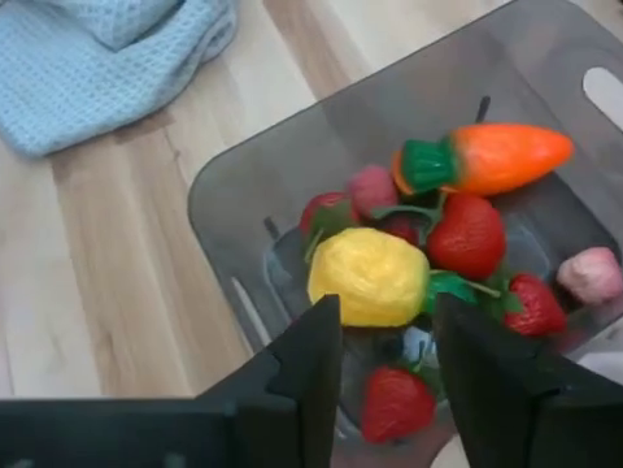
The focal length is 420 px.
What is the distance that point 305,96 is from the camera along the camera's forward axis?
0.28 metres

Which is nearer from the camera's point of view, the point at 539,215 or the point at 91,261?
the point at 539,215

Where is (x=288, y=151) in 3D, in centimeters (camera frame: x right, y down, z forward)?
(-1.0, -3.8, 19.5)

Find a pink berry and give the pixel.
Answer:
(589, 272)

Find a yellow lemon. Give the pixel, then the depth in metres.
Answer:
(366, 276), 0.185 metres

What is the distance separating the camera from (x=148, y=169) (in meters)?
0.28

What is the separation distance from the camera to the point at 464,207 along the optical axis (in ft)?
0.67

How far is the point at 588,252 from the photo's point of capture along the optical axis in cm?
20.0

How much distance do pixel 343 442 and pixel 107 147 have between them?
232mm

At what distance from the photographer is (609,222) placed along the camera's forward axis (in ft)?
0.72

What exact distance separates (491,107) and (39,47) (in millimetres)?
313

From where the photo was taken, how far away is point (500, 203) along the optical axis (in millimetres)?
236

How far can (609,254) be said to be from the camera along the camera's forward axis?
197mm

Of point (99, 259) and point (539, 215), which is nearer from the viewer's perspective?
point (539, 215)

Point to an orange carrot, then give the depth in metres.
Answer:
(489, 155), 0.209 metres

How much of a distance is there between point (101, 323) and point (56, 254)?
0.180ft

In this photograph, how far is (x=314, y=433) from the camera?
0.07 metres

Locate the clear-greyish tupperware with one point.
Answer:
[554, 78]

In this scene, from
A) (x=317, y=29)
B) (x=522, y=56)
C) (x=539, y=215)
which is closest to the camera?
(x=522, y=56)

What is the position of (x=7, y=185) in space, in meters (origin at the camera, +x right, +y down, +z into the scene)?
(-0.194, -0.031, 0.286)

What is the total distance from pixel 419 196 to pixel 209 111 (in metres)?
0.15
